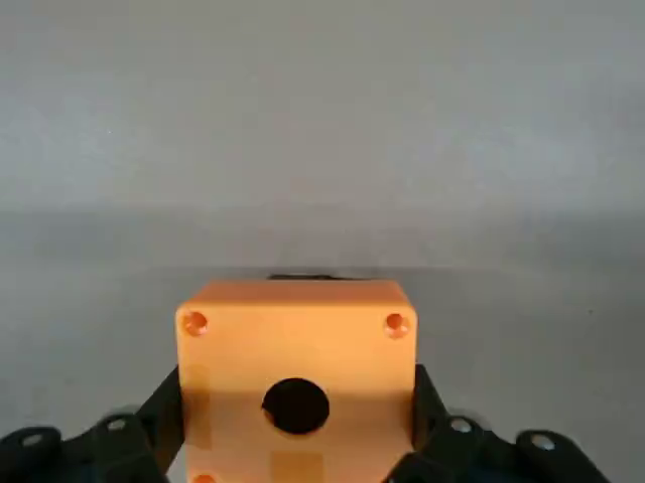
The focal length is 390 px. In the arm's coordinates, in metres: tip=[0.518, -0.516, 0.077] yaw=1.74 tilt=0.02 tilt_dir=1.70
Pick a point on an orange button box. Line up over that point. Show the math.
Orange button box: pixel (296, 374)
Spot straight below the gripper: (303, 373)
Offset right in the image ≈ -0.001 m
Offset up in the image ≈ 0.013 m
Image right, in the arm's axes = (cos(yaw), sin(yaw)) = (cos(1.74), sin(1.74)) = (-0.168, 0.986)
Image up, in the arm's axes = (-sin(yaw), cos(yaw)) = (-0.986, -0.168)
Move = offset right × image right + offset up × image up = -0.001 × (-0.168, 0.986) + 0.013 × (-0.986, -0.168) = (-0.013, -0.003) m
Target = tip + move = (0.518, -0.516) + (-0.013, -0.003) = (0.505, -0.519) m
Distance to move = √((-0.013)² + (-0.003)²) = 0.013 m
Lined up before the move (within 0.02 m)? 0.013 < 0.02, so yes
